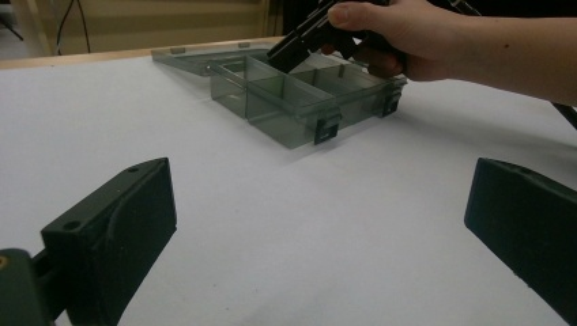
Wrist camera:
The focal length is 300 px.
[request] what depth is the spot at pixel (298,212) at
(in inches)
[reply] Around 7.8 inches.
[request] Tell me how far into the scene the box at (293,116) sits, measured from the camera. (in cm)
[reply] Around 23.6 centimetres.
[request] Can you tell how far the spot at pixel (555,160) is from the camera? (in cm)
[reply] Around 31.9 centimetres.
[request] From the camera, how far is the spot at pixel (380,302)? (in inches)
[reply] Around 6.0 inches.
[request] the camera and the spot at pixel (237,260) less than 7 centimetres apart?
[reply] No.
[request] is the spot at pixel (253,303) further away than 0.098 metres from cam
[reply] Yes.
